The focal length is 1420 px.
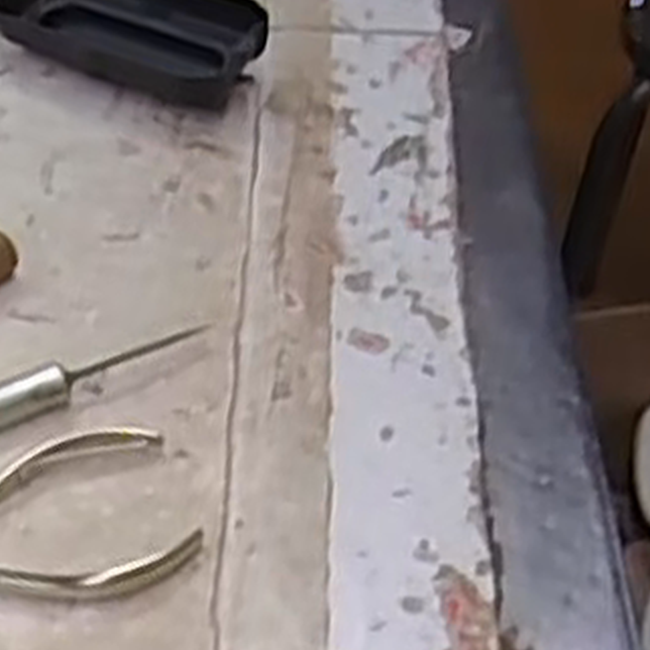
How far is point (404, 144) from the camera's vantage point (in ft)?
1.752

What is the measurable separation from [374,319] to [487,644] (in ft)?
0.402

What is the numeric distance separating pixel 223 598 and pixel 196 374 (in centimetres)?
8.0

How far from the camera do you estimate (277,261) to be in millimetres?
484

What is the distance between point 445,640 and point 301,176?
0.196 m

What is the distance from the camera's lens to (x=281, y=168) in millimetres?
520

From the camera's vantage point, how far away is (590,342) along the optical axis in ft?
3.546

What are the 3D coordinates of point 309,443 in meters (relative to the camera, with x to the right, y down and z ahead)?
(-0.005, 0.035, 0.427)

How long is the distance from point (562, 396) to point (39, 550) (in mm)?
179

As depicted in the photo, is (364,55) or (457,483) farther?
(364,55)

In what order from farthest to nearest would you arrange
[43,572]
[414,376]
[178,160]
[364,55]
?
[364,55] > [178,160] > [414,376] > [43,572]

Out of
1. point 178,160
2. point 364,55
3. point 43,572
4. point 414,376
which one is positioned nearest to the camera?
point 43,572

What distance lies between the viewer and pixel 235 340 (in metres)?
0.452

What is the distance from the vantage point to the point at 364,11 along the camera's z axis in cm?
59.7

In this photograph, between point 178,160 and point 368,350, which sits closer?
point 368,350

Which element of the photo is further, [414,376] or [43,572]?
[414,376]

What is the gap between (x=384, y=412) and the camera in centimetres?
43.8

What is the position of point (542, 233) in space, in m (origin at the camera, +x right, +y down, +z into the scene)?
(0.078, -0.034, 0.524)

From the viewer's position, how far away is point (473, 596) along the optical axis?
39.3cm

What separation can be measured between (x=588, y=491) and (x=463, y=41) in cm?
24.8

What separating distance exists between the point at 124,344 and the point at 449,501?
113 mm

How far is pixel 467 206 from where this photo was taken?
1.727ft

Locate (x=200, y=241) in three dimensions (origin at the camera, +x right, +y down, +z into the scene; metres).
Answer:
(-0.043, -0.029, 0.488)
